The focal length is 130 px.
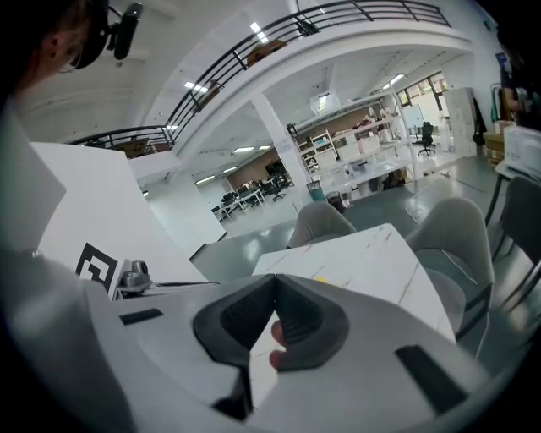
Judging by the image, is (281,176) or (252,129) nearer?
(252,129)

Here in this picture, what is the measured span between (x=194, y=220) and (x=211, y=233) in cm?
78.7

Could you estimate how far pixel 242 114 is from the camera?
7.086ft

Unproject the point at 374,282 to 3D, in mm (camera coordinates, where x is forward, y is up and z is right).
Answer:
(314, -217, 316)

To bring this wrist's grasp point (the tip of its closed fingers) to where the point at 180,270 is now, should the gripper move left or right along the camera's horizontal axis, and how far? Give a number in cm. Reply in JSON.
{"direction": "left", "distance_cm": 87.4}

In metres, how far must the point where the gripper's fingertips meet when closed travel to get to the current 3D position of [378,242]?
0.54

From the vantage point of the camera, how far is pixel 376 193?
80.73 inches

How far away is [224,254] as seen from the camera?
9.813ft

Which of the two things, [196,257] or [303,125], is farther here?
[196,257]

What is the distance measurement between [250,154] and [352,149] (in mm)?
4819

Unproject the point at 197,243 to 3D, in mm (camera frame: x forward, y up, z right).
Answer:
(3812, -985, -2541)

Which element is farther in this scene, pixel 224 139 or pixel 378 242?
pixel 224 139

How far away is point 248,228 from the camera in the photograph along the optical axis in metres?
3.96

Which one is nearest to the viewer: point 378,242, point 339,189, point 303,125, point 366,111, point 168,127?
point 378,242

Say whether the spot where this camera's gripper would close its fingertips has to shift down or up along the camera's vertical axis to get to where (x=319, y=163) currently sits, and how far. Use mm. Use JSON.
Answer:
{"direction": "up", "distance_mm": 917}

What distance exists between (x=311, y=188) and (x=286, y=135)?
0.96m

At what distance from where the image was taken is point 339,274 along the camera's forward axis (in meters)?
0.41

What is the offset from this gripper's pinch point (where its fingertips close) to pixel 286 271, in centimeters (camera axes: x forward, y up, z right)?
(44.8, -21.1, 6.3)

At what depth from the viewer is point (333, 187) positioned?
2.31m

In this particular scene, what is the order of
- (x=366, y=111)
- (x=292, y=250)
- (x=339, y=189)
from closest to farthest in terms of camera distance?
(x=292, y=250) → (x=339, y=189) → (x=366, y=111)

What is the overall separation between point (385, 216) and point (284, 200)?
12.542 ft

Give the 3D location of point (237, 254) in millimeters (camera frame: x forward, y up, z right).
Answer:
(2713, -907, -821)

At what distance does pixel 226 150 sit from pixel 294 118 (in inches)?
98.54

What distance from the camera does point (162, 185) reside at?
10.344 feet

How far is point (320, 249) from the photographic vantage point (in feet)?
1.87

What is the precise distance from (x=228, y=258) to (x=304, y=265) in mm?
2559

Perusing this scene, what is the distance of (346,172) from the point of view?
7.798 feet
